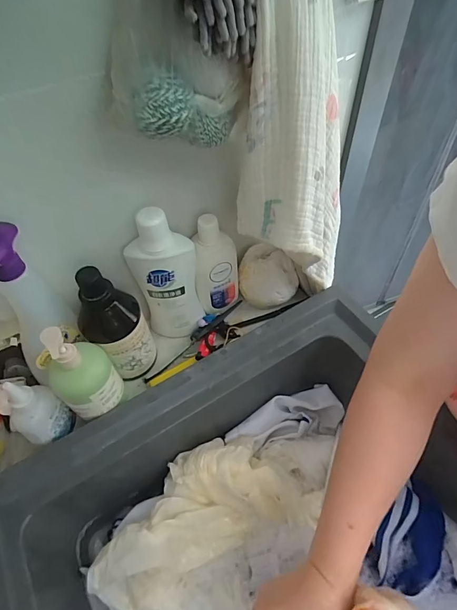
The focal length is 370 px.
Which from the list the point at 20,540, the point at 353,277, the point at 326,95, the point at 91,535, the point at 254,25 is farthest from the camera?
the point at 353,277

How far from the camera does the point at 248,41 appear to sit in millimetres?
314

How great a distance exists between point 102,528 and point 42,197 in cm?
47.1

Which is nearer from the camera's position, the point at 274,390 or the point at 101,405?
the point at 101,405

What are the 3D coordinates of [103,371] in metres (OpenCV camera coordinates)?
(-0.164, 0.087, 0.481)

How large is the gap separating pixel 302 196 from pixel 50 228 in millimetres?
319

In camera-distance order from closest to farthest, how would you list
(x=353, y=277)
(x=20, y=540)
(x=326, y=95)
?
(x=326, y=95) < (x=20, y=540) < (x=353, y=277)

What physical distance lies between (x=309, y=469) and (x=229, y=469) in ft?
0.435

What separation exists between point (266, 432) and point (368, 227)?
0.787m

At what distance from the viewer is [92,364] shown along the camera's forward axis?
1.538 feet

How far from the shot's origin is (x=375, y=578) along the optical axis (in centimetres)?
47.0

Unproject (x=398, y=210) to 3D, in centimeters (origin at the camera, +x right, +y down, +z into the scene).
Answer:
(51.7, -28.6, 111.6)

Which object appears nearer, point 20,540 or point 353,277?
point 20,540

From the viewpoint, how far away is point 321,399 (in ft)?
2.045

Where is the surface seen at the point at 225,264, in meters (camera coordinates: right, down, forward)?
(-0.004, -0.062, 0.557)

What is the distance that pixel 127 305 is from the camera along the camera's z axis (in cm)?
51.2

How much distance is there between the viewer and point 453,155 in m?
1.001

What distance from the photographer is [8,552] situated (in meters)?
0.422

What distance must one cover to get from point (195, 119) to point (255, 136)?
0.064 metres

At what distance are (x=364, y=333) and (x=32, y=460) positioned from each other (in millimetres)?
508

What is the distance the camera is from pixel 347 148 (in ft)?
1.930

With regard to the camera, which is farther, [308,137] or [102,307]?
[102,307]

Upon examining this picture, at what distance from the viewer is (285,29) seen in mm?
315
